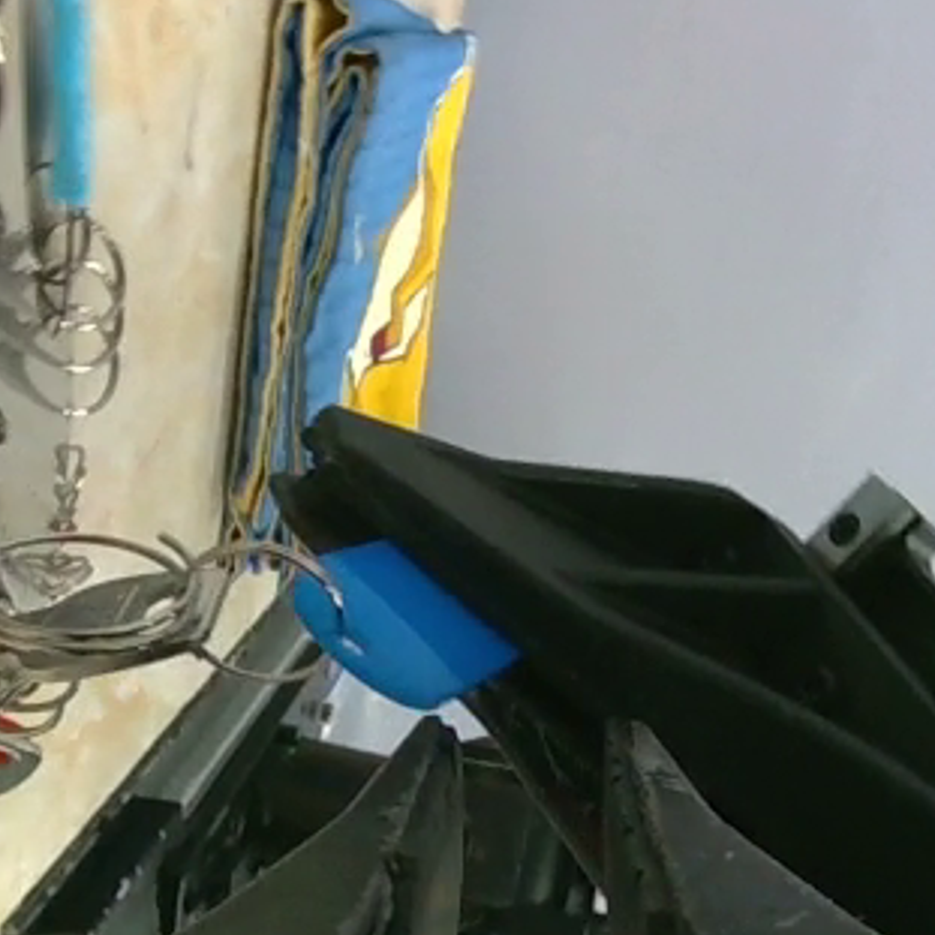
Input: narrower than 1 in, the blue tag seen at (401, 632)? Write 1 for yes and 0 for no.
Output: 1
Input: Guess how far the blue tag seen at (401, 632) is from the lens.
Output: Roughly 15 cm from the viewpoint.
